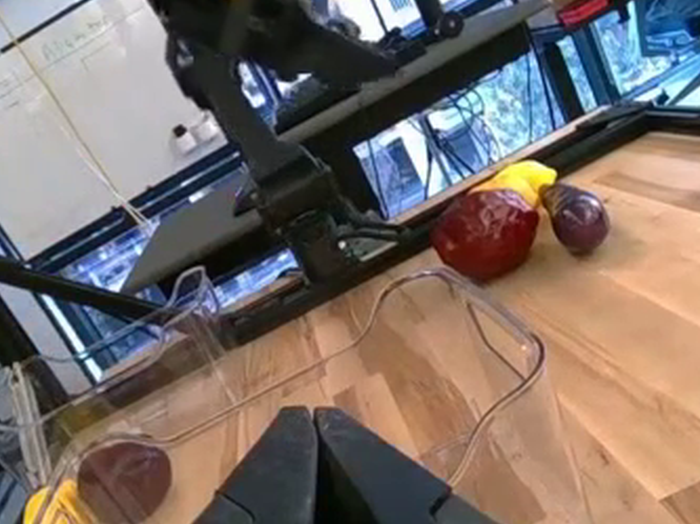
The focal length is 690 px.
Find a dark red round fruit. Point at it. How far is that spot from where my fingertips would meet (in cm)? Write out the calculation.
Where the fingertips would meet: at (323, 438), depth ≈ 10.9 cm
Dark red round fruit: at (125, 476), depth ≈ 52.3 cm
Ahead = object depth - fingertip depth = 52.3 - 10.9 = 41.4 cm
Right of the fingertips ≈ -11.2 cm
Down from the fingertips ≈ 10.0 cm
Straight-line distance = sqrt(ahead^2 + right^2 + down^2) = sqrt(41.4^2 + (-11.2)^2 + 10.0^2) = 44.0 cm
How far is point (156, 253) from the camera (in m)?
1.247
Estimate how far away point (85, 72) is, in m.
3.171
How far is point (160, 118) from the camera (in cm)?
324.9
